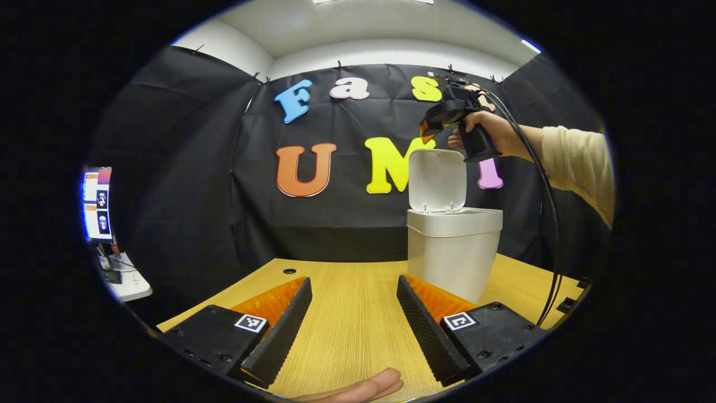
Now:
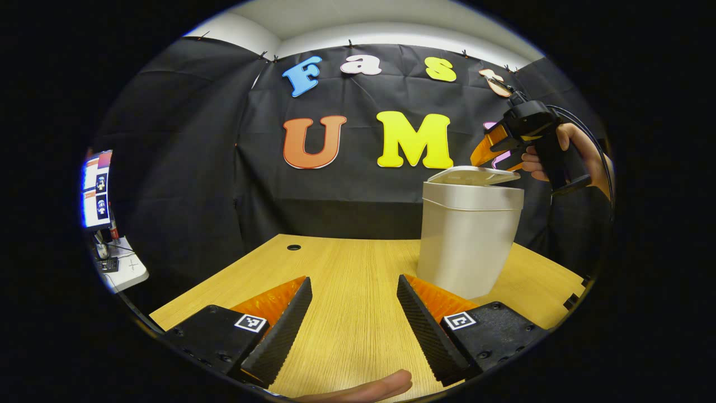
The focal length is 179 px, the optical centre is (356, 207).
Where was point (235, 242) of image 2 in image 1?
[232, 265]
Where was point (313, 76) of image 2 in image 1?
[304, 101]
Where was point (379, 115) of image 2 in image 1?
[367, 142]
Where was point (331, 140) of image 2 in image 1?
[322, 168]
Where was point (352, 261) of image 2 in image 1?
[345, 284]
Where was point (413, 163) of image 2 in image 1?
[400, 189]
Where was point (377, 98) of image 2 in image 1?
[365, 124]
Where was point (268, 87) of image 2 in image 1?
[260, 112]
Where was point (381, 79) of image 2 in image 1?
[369, 104]
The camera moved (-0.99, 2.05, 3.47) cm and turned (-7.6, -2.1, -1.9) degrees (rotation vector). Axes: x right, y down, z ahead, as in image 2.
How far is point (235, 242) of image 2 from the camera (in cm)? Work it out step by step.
Match in image 1: (232, 265)
Lens distortion: too large to triangulate
Depth: about 73.9 cm
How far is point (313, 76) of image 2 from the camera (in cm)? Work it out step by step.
Match in image 1: (304, 101)
Lens distortion: too large to triangulate
Depth: about 68.8 cm
